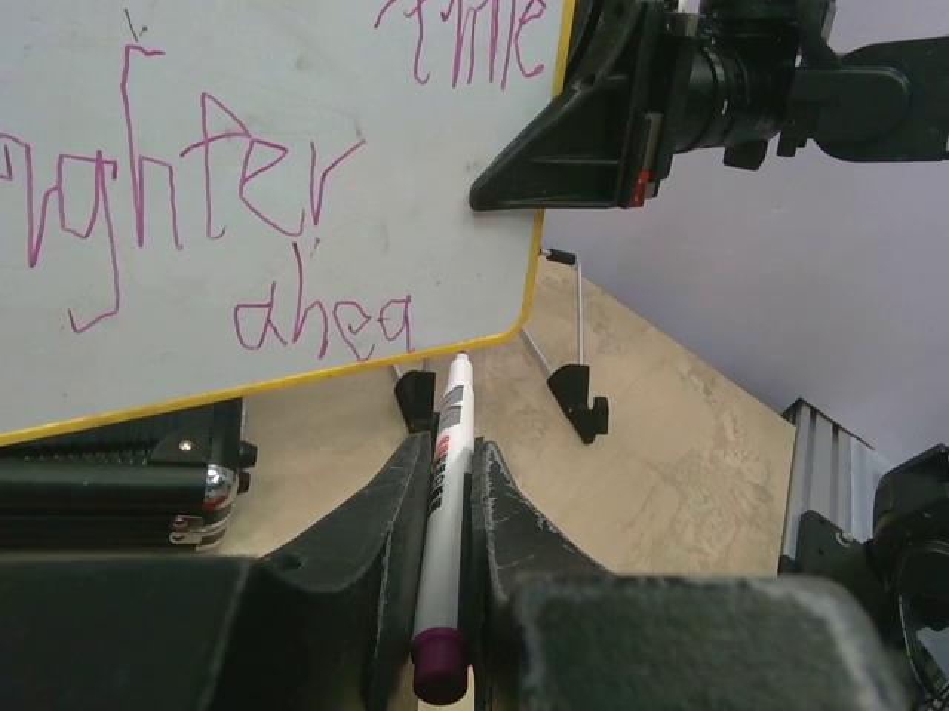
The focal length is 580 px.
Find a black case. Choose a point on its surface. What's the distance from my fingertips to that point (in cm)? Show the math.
Where the fingertips would meet: pixel (452, 455), depth ≈ 14.8 cm
Black case: pixel (159, 480), depth ≈ 25.8 cm
Ahead = object depth - fingertip depth = 25.8 - 14.8 = 11.0 cm
Right of the fingertips ≈ -13.8 cm
Down from the fingertips ≈ 3.0 cm
Total distance = √(ahead² + right² + down²) = √(11.0² + (-13.8)² + 3.0²) = 17.9 cm
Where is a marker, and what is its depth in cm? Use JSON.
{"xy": [439, 645], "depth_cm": 8.7}
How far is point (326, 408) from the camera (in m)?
0.40
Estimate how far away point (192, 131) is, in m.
0.22
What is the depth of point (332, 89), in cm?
23.8
